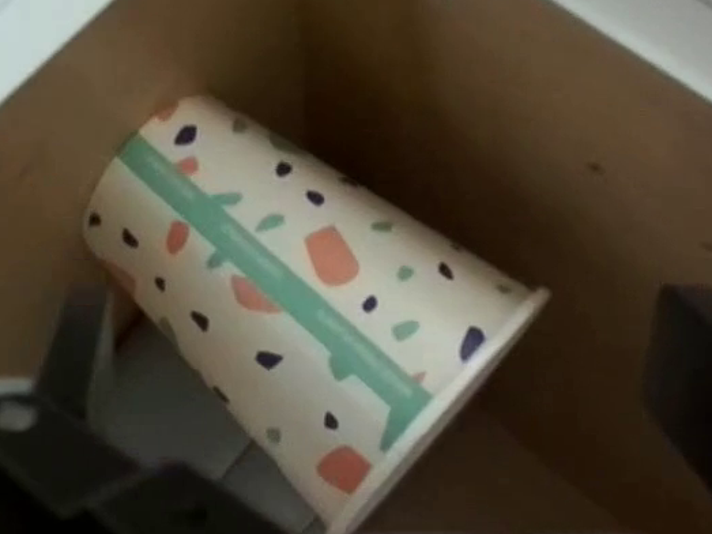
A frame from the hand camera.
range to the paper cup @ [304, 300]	9.7 inches.
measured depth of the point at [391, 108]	12.3 inches.
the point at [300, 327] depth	9.7 inches.
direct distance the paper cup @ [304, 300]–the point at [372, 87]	3.6 inches.
